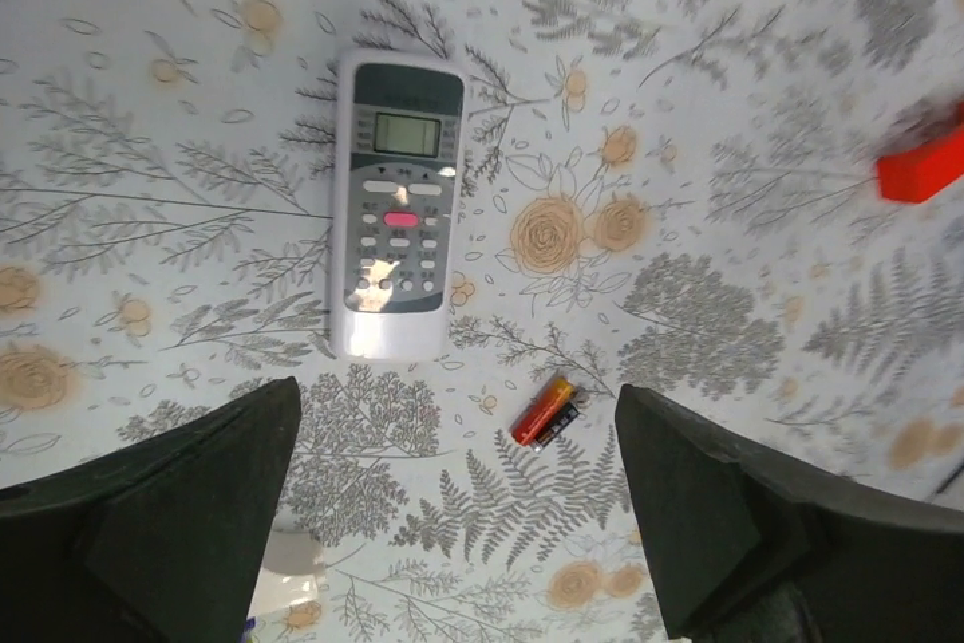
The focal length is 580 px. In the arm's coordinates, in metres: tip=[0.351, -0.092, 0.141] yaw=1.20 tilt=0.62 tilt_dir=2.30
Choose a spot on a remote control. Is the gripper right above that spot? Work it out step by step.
Remote control: pixel (403, 90)
Where the gripper would land: (376, 288)
Error right in the picture ≈ 0.013 m
Error up in the picture ≈ 0.081 m
Picture right, in the arm's axes = (cos(yaw), sin(yaw)) = (cos(1.20), sin(1.20)) = (0.362, 0.932)
Picture up, in the arm's axes = (-sin(yaw), cos(yaw)) = (-0.932, 0.362)
Move = error right · picture right + error up · picture up = 0.013 · (0.362, 0.932) + 0.081 · (-0.932, 0.362) = (-0.071, 0.041) m
New position = tip + move = (0.351, -0.092) + (-0.071, 0.041) = (0.280, -0.051) m
Distance to move = √((-0.071)² + 0.041²) = 0.082 m
Lined up (within 0.02 m)? 0.082 ≥ 0.02, so no
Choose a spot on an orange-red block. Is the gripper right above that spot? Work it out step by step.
Orange-red block: pixel (920, 170)
Where the gripper would land: (376, 288)
Error right in the picture ≈ 0.305 m
Error up in the picture ≈ 0.048 m
Picture right, in the arm's axes = (cos(yaw), sin(yaw)) = (cos(1.20), sin(1.20)) = (0.362, 0.932)
Picture up, in the arm's axes = (-sin(yaw), cos(yaw)) = (-0.932, 0.362)
Move = error right · picture right + error up · picture up = 0.305 · (0.362, 0.932) + 0.048 · (-0.932, 0.362) = (0.066, 0.302) m
New position = tip + move = (0.351, -0.092) + (0.066, 0.302) = (0.417, 0.210) m
Distance to move = √(0.066² + 0.302²) = 0.309 m
Lined up (within 0.02 m)? 0.309 ≥ 0.02, so no
